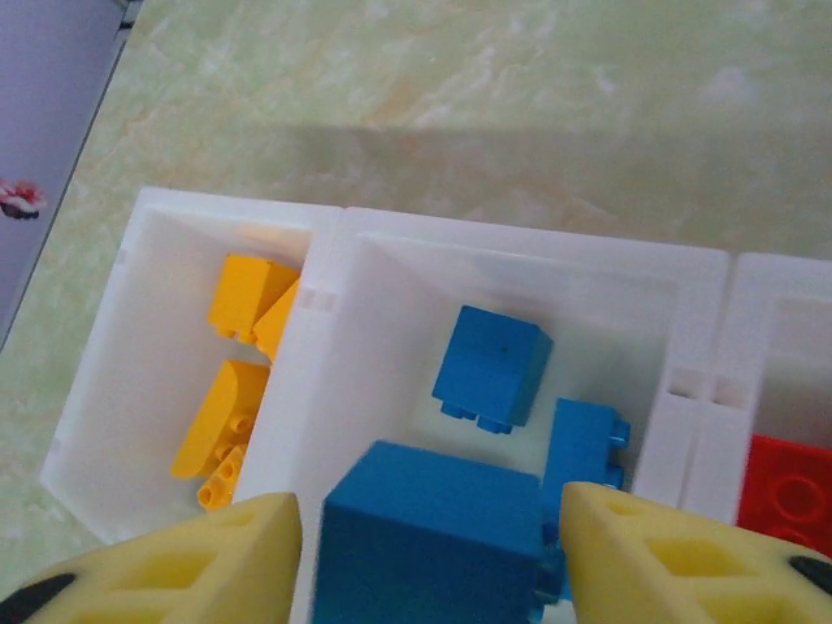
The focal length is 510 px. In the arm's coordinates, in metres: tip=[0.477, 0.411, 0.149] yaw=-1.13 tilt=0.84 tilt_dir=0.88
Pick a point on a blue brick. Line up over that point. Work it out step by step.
Blue brick: pixel (417, 567)
Where the gripper would land: (429, 511)
Error right in the picture ≈ 0.000 m
Error up in the picture ≈ -0.010 m
Picture right, in the arm's axes = (cos(yaw), sin(yaw)) = (cos(-1.13), sin(-1.13)) = (0.427, -0.904)
Picture up, in the arm's axes = (-sin(yaw), cos(yaw)) = (0.904, 0.427)
Move = error right × picture right + error up × picture up = 0.000 × (0.427, -0.904) + (-0.010) × (0.904, 0.427) = (-0.009, -0.004) m
Goal = tip + move = (0.477, 0.411) + (-0.009, -0.004) = (0.468, 0.407) m
Distance to move = √((-0.009)² + (-0.004)²) = 0.010 m
Already lined up (within 0.02 m)? 0.010 < 0.02, so yes
